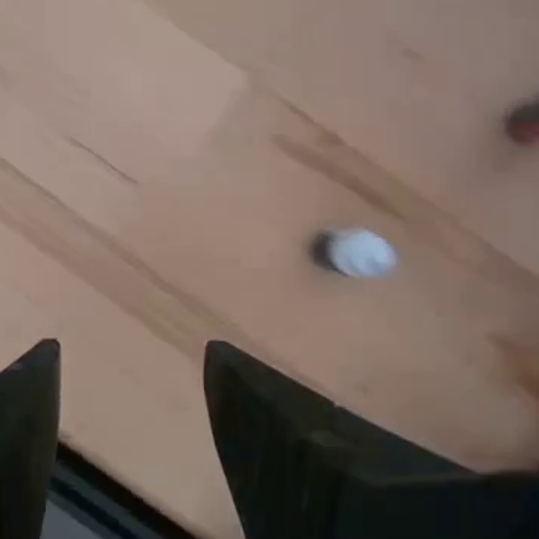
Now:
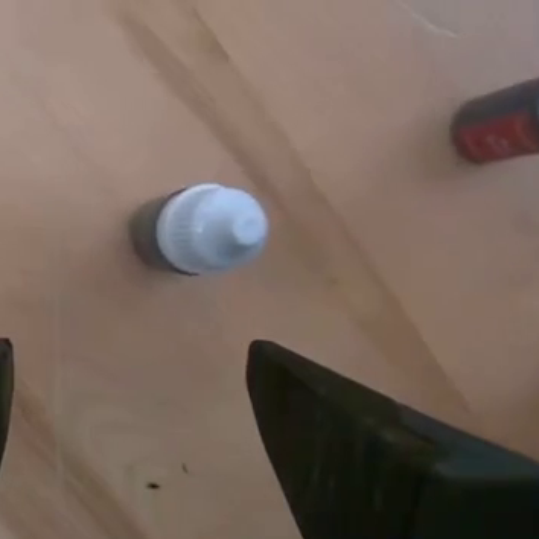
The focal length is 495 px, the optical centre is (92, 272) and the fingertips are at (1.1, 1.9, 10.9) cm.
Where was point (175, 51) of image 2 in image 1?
[312, 148]
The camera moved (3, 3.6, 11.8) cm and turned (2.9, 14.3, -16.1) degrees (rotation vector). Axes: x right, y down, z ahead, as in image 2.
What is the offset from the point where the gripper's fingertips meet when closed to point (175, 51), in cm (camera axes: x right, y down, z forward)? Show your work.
Same point in image 1: (312, 148)
Lens distortion: small
Without the rotation = (312, 148) rotated by (-2.9, -14.3, 16.1) degrees = (196, 226)
Disparity in y = 226 - 51 = 175 px
Pixels from centre = 226 - 272 = -46 px
Depth = (focal length * move down - pixels from centre * move ahead) / disparity = (495 * 3.6 - (-46) * 11.8) / 175 = (1782 - (-542.8)) / 175 = 2324.8 / 175 = 13.3 cm
Right of the camera = (x - centre x) * depth / focal length = (175 - 92) * 13.3 / 495 = 2.2 cm
Down from the camera = (y - centre y) * depth / focal length = (51 - 272) * 13.3 / 495 = -5.9 cm
Offset = (right, down, depth) - fingertips = (2.2, -5.9, 13.3) - (1.1, 1.9, 10.9) = (1.1, -7.8, 2.4) cm
Would the fingertips close on that exact spot? no
